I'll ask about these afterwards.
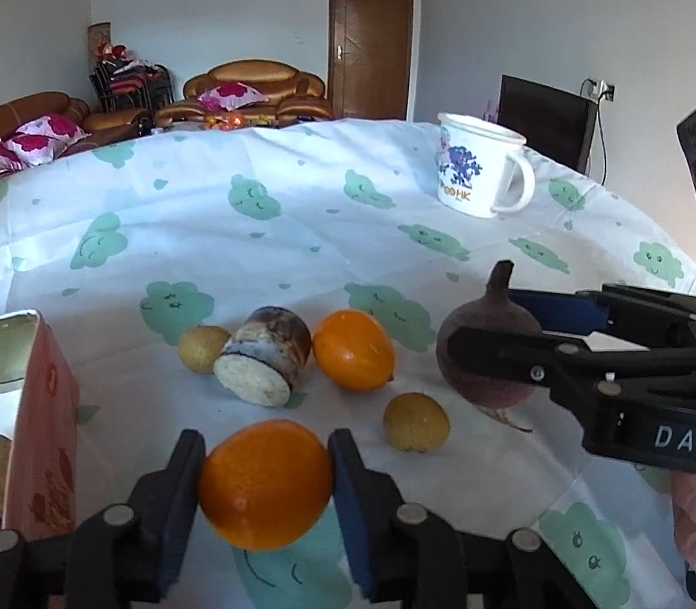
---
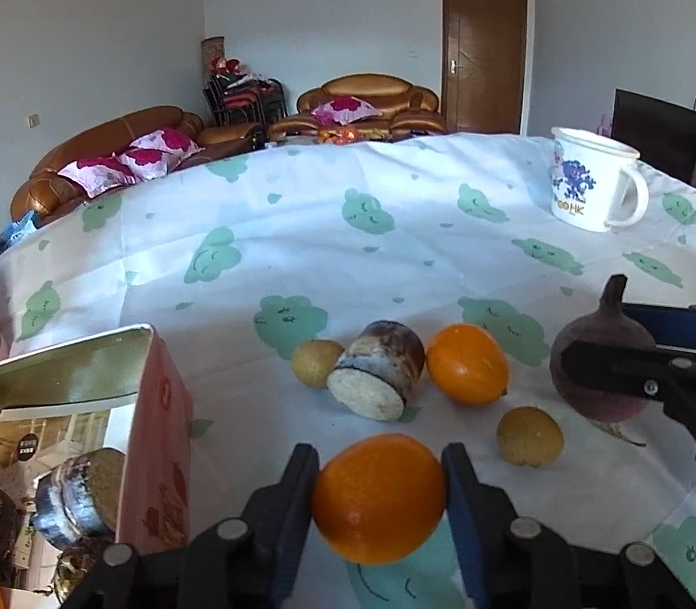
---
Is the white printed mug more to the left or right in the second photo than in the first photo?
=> right
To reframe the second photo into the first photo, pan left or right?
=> right
